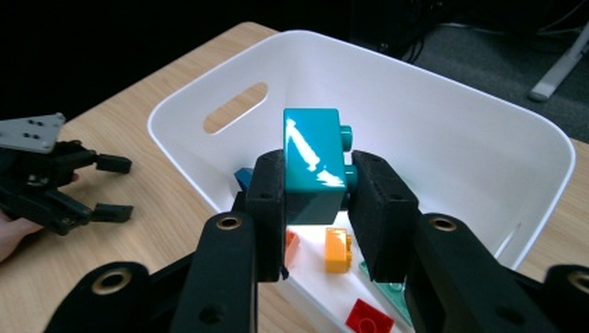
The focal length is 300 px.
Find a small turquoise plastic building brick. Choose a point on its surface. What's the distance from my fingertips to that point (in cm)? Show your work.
Where the fingertips would meet: at (317, 183), depth ≈ 11.2 cm
Small turquoise plastic building brick: at (320, 178), depth ≈ 9.6 cm
Ahead = object depth − fingertip depth = 9.6 − 11.2 = -1.6 cm
Right of the fingertips ≈ 0.0 cm
Down from the fingertips ≈ -0.3 cm
Total distance = √(ahead² + right² + down²) = √((-1.6)² + 0.0² + (-0.3)²) = 1.6 cm
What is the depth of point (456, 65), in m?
1.46
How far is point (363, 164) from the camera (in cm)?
9.5
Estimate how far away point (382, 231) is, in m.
0.08
